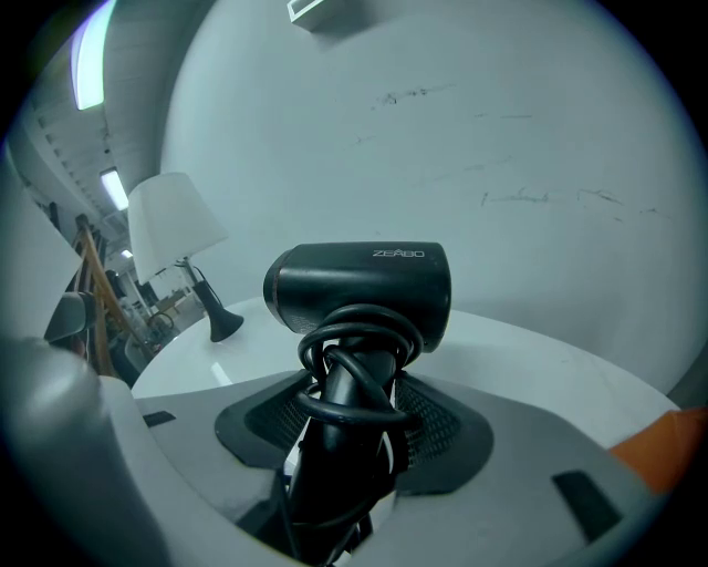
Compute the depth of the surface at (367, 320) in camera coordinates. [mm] 92 millimeters
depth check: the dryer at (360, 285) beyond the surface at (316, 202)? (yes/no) No
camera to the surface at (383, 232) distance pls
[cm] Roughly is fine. 26 centimeters
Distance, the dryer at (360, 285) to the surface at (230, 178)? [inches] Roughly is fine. 23 inches
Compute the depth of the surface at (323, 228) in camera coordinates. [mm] 312 millimeters
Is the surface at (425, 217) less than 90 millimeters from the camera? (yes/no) No
